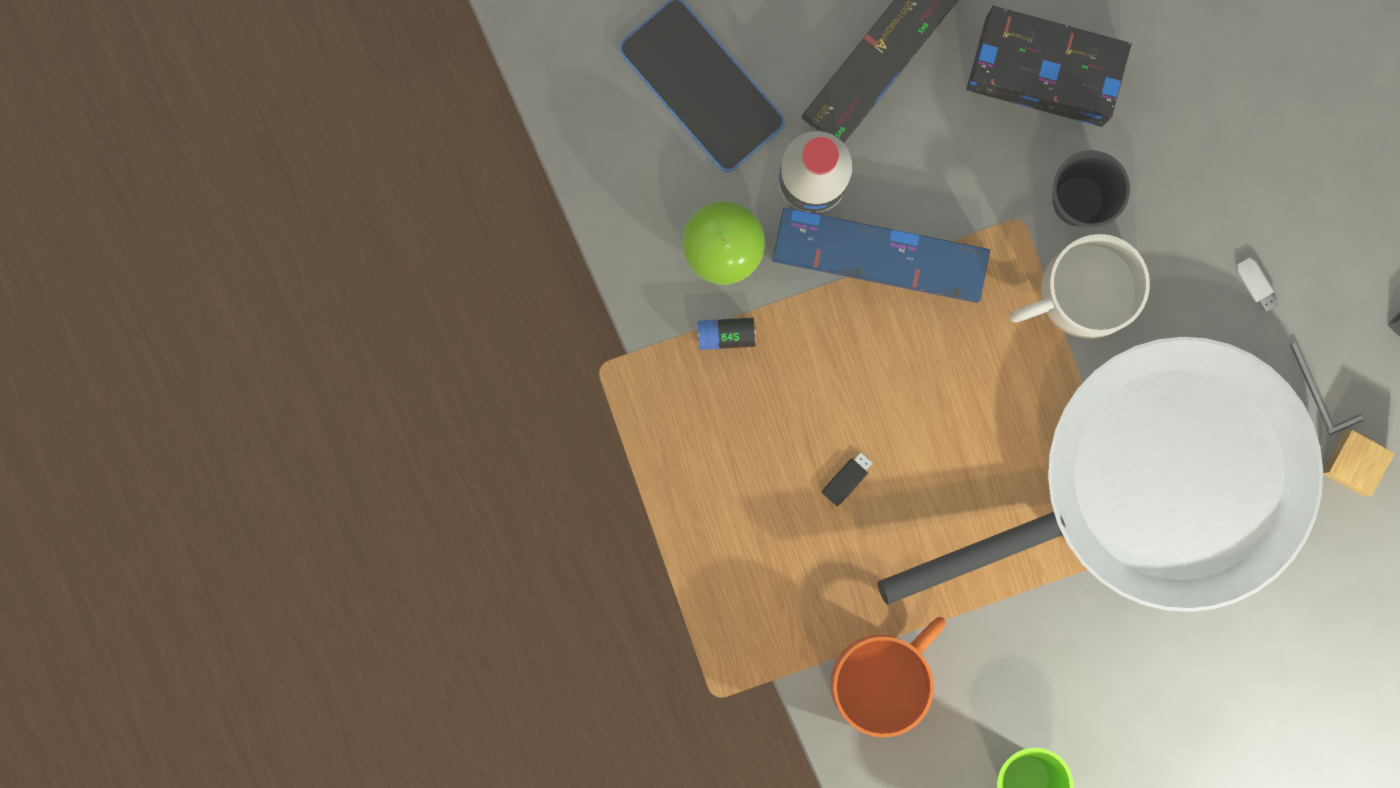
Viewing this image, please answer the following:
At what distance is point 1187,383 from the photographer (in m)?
3.24

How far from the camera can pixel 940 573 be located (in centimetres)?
316.7

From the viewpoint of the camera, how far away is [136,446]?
4032 millimetres

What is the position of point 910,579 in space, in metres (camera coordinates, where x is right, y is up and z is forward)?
(0.182, -0.160, 3.162)

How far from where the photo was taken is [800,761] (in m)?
4.02

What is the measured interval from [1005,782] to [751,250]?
52.0 centimetres

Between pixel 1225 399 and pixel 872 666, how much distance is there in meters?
0.39

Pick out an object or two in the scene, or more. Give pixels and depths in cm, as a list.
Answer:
- battery [726,333]: 321.5 cm
- bottle [814,172]: 302.1 cm

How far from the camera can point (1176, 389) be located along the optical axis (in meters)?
3.24

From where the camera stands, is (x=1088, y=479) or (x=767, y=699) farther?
(x=767, y=699)

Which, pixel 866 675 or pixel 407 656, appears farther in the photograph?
pixel 407 656

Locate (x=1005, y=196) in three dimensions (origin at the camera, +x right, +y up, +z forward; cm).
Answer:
(27.1, 17.5, 324.7)

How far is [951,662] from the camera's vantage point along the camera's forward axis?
3.23 meters

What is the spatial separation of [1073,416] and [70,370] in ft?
4.32

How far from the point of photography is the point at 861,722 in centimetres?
322.4

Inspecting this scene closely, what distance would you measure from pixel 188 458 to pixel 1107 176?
127.1 cm

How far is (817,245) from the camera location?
3.21 metres
